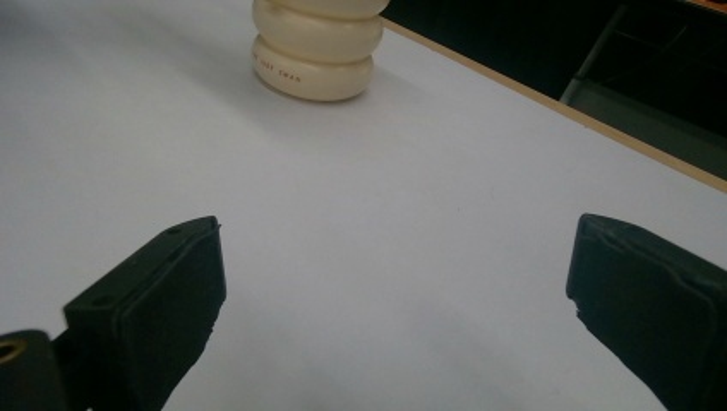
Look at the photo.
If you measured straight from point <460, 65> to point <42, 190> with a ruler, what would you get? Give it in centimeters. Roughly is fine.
Looks like 42 cm.
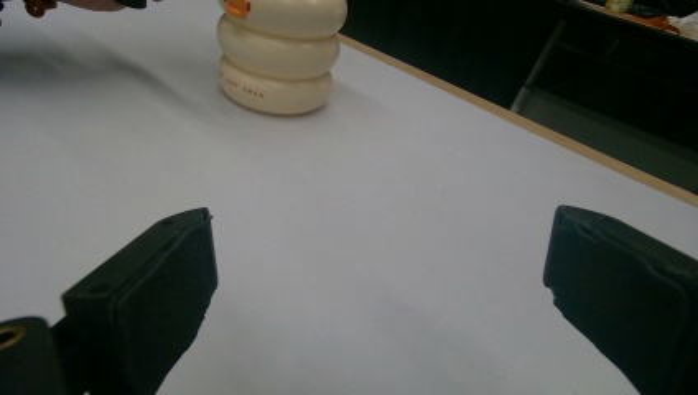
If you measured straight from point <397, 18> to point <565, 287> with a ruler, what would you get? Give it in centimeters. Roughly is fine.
Looks like 195 cm.
